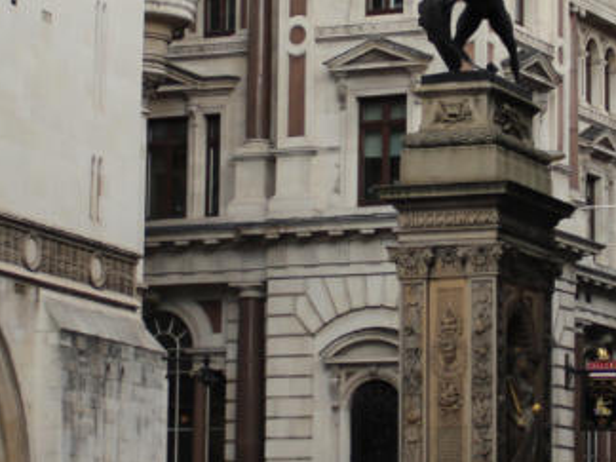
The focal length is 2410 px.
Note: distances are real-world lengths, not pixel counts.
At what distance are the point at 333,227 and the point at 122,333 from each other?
41.3 feet

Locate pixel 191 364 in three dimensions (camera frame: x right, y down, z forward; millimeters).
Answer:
(-2650, 3026, 55087)

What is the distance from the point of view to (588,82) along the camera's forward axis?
60.3 m

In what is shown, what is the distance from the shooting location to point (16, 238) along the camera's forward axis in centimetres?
3734

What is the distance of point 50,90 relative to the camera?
38.8m

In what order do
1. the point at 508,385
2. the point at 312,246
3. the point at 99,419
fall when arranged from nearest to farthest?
the point at 508,385
the point at 99,419
the point at 312,246

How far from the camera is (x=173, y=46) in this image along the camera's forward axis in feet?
186

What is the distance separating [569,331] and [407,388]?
1084 inches

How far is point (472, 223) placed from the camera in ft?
90.7

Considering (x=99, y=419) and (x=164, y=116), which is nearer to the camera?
(x=99, y=419)

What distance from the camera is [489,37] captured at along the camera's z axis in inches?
2022

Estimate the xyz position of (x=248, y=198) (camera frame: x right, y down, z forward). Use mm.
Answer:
(-1338, -725, 54182)

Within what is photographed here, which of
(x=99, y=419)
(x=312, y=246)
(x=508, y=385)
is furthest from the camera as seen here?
(x=312, y=246)

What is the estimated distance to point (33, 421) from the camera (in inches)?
1464

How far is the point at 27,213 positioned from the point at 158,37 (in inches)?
397

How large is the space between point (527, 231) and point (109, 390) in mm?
12826

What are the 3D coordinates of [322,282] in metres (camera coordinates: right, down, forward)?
(0.31, 1.12, 52.47)

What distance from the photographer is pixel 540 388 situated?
28573 millimetres

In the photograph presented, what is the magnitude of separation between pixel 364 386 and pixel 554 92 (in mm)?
8112

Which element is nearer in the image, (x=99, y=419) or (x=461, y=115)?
(x=461, y=115)

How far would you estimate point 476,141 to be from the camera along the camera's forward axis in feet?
90.7

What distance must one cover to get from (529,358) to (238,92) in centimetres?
2806
